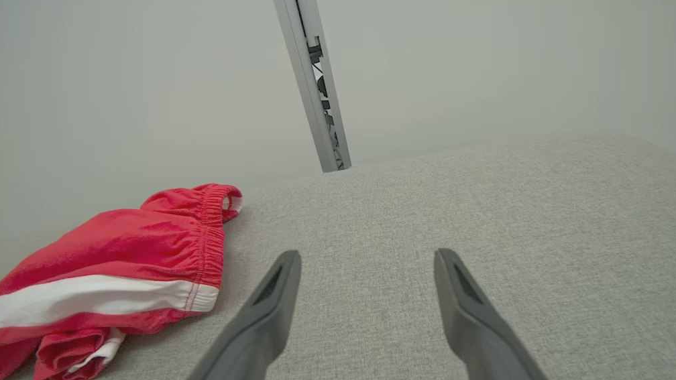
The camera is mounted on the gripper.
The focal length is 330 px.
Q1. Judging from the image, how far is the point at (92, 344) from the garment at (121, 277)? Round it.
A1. 5cm

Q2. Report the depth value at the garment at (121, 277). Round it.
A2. 21cm

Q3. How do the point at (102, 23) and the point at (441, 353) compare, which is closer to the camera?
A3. the point at (441, 353)

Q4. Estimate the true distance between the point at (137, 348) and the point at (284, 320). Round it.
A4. 20cm

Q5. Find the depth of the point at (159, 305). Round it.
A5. 22cm

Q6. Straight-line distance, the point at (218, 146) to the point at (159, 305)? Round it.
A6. 57cm

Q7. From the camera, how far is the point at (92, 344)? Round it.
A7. 21cm

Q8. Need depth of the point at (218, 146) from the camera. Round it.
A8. 74cm

